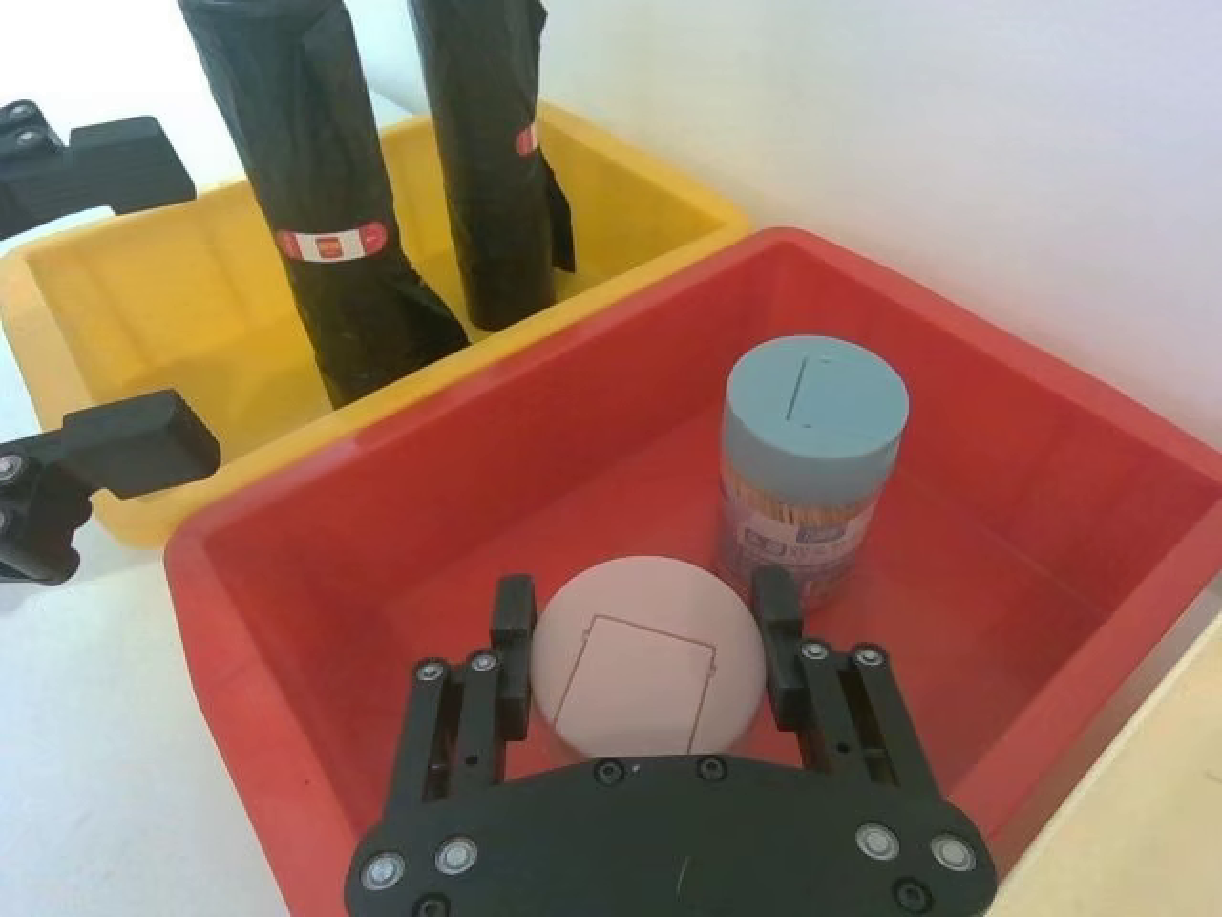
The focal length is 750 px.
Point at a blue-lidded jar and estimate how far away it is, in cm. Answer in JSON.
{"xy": [812, 449], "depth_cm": 18.7}
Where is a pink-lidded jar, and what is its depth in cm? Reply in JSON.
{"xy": [640, 669], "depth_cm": 15.1}
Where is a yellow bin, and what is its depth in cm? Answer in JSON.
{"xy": [174, 316], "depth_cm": 32.1}
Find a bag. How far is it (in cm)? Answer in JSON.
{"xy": [316, 172], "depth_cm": 21.4}
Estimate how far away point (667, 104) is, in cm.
34.7
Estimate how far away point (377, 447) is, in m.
0.213
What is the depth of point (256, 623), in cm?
18.9
